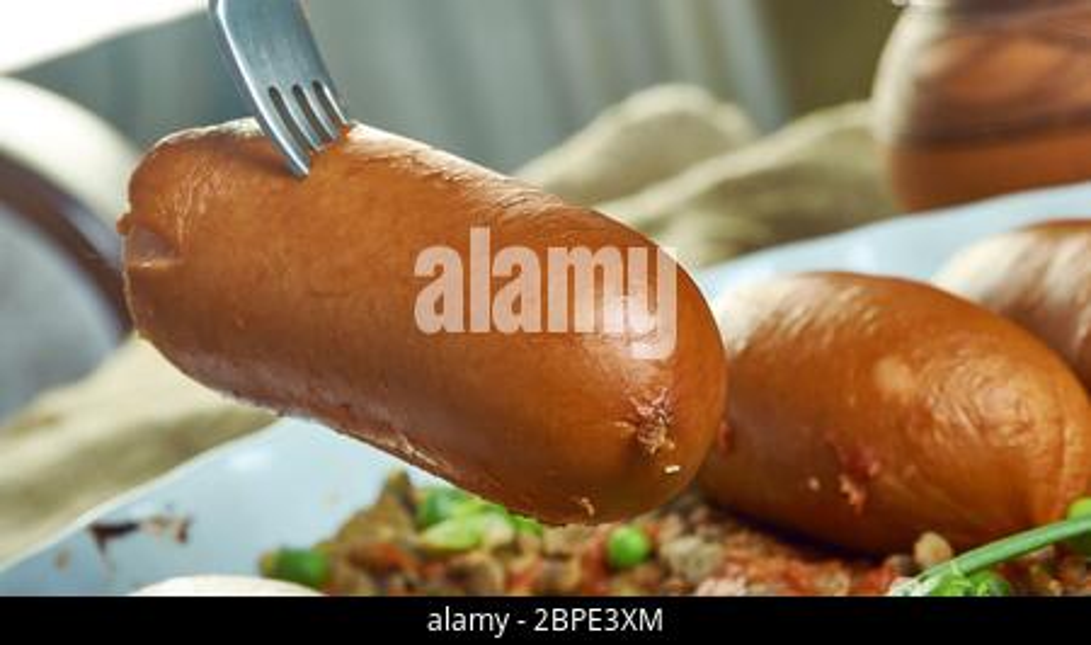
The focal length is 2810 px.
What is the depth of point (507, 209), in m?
0.445
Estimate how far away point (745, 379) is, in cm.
63.4
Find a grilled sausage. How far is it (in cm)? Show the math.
Location: (364, 340)
Endpoints: (132, 200), (709, 442)
Size in the image = sqrt((709 - 132)^2 + (442 - 200)^2) = 626 px
True size ≈ 9.9 cm
Distance = focal length * true size / size in the image = 2810 * 9.9 / 626 = 44.4 cm
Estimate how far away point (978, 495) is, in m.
0.599
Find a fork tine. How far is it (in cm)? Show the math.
Location: (282, 134)
Endpoints: (255, 95), (306, 175)
Size in the image = sqrt((306 - 255)^2 + (175 - 95)^2) = 95 px
True size ≈ 1.5 cm
Distance = focal length * true size / size in the image = 2810 * 1.5 / 95 = 44.4 cm
